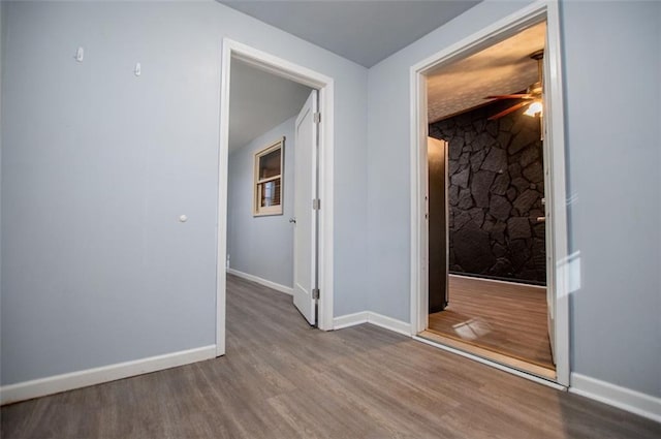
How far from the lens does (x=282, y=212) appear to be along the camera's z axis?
4121 millimetres

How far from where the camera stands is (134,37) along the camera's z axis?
1714mm

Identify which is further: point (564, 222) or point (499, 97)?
point (499, 97)

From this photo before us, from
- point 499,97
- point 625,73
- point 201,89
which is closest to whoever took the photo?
point 625,73

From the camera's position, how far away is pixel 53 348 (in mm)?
1468

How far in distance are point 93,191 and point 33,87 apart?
55 centimetres

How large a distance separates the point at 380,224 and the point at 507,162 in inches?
125

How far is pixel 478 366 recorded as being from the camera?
180 cm

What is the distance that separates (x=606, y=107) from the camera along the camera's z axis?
146 centimetres

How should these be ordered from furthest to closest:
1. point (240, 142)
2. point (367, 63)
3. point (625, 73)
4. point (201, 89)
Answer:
point (240, 142)
point (367, 63)
point (201, 89)
point (625, 73)

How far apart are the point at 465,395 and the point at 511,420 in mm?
227

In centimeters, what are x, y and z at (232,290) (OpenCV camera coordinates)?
(-133, 97, 403)

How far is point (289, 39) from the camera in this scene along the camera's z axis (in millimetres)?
2348

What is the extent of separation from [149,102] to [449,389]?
2.30 m

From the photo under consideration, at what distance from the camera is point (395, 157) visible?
8.36 feet

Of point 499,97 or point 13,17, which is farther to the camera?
point 499,97

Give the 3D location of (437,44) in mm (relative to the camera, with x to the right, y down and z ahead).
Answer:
(821, -1341, 2281)

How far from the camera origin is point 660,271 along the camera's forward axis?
1.30 meters

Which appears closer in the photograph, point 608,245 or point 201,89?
point 608,245

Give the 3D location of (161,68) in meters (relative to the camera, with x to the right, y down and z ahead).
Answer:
(-1.02, -0.91, 1.79)

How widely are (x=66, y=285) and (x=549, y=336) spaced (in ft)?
9.85

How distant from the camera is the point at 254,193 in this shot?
16.1 feet

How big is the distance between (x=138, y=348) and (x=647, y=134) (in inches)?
109
